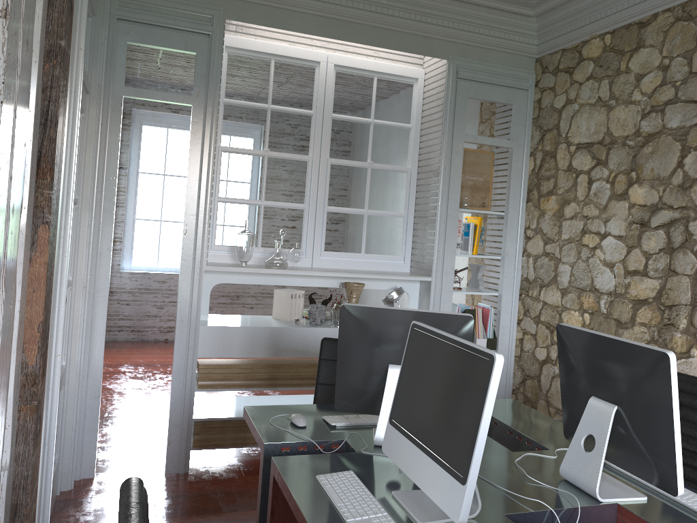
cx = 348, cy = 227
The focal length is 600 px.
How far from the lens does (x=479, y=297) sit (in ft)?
15.5

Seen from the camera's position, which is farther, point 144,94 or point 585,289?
point 585,289

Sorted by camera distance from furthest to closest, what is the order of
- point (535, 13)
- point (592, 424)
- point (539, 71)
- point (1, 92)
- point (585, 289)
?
point (539, 71) > point (535, 13) > point (585, 289) > point (592, 424) > point (1, 92)

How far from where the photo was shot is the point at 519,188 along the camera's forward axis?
4221 millimetres

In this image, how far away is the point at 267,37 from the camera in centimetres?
403

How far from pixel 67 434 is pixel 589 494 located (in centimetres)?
260

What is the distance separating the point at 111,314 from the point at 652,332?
571cm

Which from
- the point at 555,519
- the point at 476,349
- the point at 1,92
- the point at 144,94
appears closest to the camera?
the point at 1,92

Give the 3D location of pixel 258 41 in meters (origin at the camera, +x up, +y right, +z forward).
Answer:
(1.22, -0.59, 3.93)

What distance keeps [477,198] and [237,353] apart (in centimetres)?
197

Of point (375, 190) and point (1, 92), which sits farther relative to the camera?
point (375, 190)

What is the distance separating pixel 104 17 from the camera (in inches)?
125

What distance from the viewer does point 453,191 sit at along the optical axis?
4.05 m

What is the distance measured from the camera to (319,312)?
388 cm

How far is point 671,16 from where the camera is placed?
3.17 metres

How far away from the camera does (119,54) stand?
334cm

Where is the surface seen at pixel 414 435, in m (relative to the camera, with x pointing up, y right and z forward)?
(-0.59, 0.19, 1.73)

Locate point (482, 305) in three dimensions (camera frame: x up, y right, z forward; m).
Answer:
(-0.56, 0.97, 4.35)

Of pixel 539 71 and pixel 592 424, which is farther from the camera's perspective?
pixel 539 71

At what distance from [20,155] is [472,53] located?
3.22 metres

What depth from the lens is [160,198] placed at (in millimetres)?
7173

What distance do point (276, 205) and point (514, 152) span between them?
1696mm

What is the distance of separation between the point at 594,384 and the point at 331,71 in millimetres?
2819
